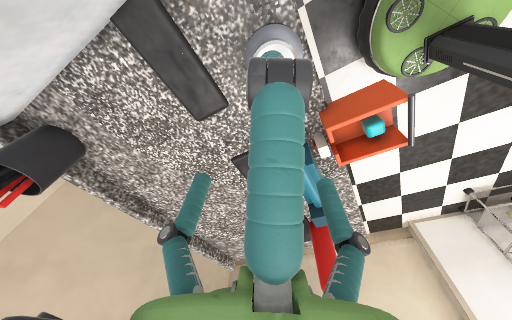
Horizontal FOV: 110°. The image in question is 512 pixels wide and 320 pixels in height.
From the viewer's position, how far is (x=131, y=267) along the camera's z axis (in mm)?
1904

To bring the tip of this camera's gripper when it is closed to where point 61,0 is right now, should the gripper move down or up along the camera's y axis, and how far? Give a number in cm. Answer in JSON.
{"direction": "up", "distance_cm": 15.1}

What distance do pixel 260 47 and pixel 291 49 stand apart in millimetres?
43

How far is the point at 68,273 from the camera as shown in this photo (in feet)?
4.90

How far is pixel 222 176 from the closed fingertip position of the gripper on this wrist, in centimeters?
41.1

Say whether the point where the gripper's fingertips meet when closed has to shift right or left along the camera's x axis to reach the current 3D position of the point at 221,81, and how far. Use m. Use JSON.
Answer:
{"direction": "left", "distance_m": 0.073}

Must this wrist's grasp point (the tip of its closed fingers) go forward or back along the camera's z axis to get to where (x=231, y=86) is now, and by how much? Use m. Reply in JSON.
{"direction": "forward", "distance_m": 0.220}

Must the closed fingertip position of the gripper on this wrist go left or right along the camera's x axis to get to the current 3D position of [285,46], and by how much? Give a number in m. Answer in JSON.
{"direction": "right", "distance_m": 0.033}

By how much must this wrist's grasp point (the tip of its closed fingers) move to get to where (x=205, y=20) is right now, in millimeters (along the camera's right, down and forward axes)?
(-86, -213, 153)

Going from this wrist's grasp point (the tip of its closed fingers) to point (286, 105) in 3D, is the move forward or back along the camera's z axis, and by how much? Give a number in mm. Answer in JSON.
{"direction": "back", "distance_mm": 90}

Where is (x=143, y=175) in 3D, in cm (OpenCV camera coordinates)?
(-33.3, 4.6, 53.5)

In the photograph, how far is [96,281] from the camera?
1628mm

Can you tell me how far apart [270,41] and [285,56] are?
0.03m

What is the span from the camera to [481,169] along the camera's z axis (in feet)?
5.44

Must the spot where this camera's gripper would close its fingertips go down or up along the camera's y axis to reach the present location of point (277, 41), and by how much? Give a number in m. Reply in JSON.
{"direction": "up", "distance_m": 0.155}

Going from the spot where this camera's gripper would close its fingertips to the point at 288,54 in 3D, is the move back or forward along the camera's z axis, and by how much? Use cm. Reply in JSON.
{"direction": "forward", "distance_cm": 12.1}

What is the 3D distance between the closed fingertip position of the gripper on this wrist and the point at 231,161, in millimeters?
353

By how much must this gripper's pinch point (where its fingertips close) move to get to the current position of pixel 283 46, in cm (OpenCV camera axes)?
(3.0, -14.9, 11.5)

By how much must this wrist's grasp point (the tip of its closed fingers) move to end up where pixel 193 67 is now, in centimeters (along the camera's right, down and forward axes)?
(-11.8, -15.9, 19.0)
